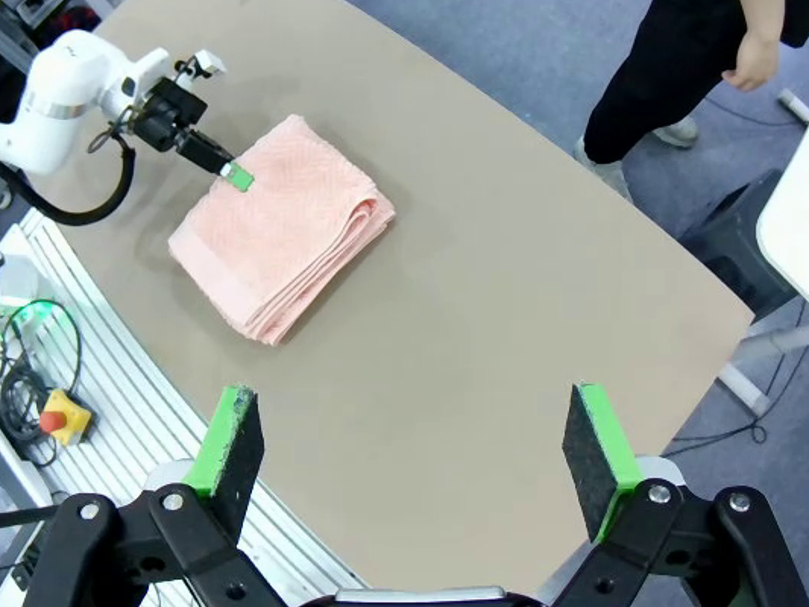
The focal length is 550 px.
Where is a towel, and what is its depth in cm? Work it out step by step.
Pixel: (287, 245)
Opposite edges: (210, 301), (345, 157)
Size in the image = √((345 - 210)² + (301 - 157)²) = 197 px
Real size ≈ 25.2 cm
Depth = focal length · real size / size in the image = 550 · 25.2 / 197 = 70.4 cm
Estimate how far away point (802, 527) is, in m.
1.247
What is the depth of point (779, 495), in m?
1.292
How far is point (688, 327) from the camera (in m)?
0.644
